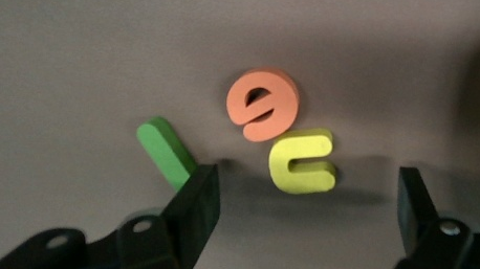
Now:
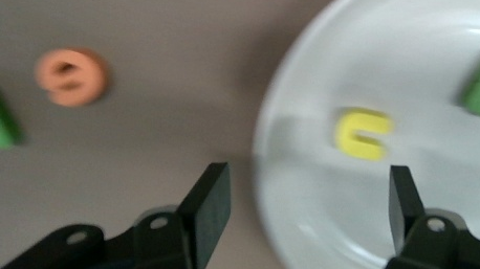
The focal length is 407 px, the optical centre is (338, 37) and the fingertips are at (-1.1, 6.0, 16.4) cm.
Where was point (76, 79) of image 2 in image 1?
[267, 105]
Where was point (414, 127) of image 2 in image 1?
out of view
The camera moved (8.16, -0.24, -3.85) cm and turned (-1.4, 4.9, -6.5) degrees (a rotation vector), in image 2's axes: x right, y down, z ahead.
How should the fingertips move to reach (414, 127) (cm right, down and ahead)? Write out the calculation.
Same point in image 1: out of view, so can't triangulate
Depth by eye: about 20.4 cm
Right of the camera = (x - centre x) * depth / focal length = (414 - 338) * 20.4 / 407 = 3.8 cm
Down from the camera = (y - centre y) * depth / focal length = (127 - 37) * 20.4 / 407 = 4.5 cm
Offset = (right, down, depth) - fingertips = (3.8, 4.5, 20.4) - (-1.1, 6.0, 16.4) = (4.9, -1.5, 4.0) cm
Between the fingers? no
